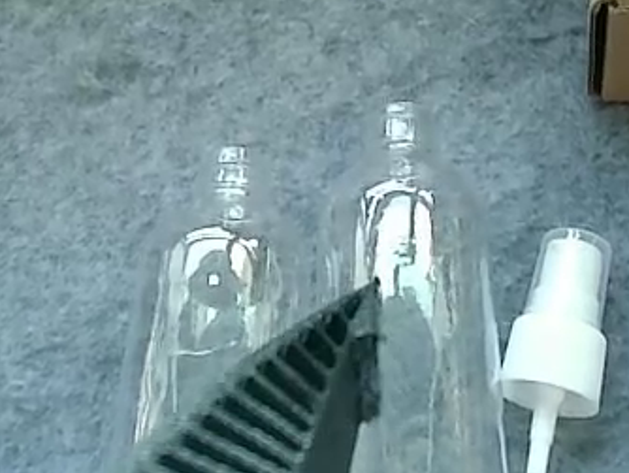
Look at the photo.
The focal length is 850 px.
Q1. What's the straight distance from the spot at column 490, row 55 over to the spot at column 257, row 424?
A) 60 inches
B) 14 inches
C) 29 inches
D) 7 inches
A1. D

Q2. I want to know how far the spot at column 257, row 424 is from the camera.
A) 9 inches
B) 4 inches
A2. B

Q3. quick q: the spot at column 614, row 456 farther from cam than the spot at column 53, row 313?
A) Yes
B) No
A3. B

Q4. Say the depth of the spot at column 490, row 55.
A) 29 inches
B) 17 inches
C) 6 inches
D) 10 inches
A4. D

